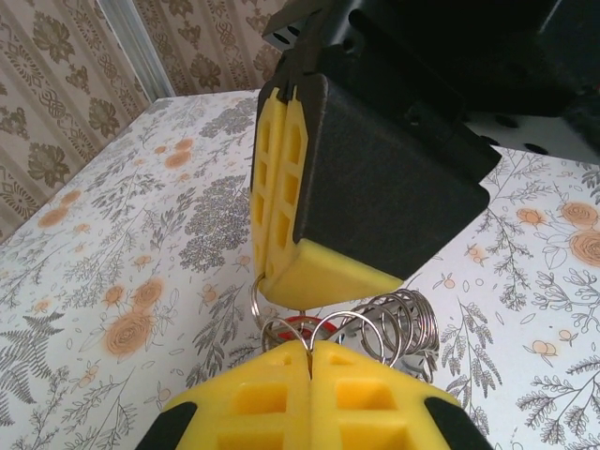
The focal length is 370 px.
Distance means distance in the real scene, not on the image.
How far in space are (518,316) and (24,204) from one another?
63.4 cm

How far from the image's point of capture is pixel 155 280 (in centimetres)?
36.5

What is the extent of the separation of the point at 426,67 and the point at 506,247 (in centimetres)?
27.0

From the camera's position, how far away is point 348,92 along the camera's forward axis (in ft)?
0.267

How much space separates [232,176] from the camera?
47.1cm

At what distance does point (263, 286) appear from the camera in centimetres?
11.4

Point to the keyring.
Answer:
(375,323)

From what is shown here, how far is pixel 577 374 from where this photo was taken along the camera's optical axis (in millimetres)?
228

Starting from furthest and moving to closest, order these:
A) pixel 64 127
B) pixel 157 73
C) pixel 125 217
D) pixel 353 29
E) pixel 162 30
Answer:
pixel 157 73 → pixel 162 30 → pixel 64 127 → pixel 125 217 → pixel 353 29

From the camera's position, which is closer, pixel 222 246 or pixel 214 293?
pixel 214 293

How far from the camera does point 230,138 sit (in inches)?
21.44

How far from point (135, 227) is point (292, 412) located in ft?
1.398

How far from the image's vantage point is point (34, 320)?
0.360 m

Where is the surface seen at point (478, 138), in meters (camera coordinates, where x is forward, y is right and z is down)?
(0.101, 0.049, -0.024)

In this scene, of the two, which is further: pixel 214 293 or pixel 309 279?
pixel 214 293

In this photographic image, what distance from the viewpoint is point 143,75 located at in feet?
2.394

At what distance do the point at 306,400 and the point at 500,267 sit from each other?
280 millimetres

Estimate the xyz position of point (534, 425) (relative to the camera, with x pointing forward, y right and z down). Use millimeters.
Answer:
(214, 137, 118)
